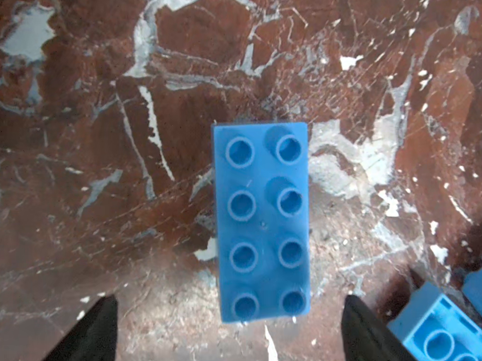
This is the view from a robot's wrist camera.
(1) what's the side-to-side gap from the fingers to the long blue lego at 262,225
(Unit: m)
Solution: 0.012 meters right
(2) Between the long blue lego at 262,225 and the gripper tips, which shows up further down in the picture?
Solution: the gripper tips
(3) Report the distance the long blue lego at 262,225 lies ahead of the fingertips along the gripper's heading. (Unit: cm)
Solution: 2.1 centimeters
